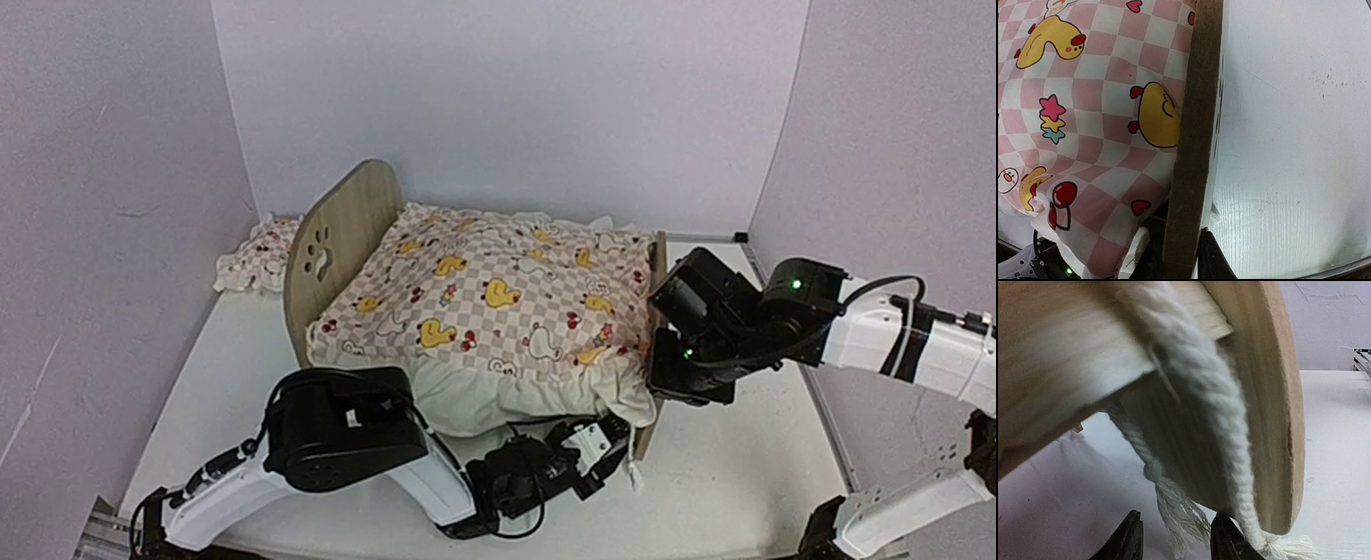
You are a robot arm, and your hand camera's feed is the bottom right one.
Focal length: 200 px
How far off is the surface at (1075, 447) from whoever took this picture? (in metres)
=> 0.296 m
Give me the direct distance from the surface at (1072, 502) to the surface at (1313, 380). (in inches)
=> 15.0 in
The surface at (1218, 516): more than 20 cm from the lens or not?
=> nope
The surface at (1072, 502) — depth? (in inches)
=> 7.0 in
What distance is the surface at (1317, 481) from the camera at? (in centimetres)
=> 12.5 cm
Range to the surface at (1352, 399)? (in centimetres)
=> 19.8 cm
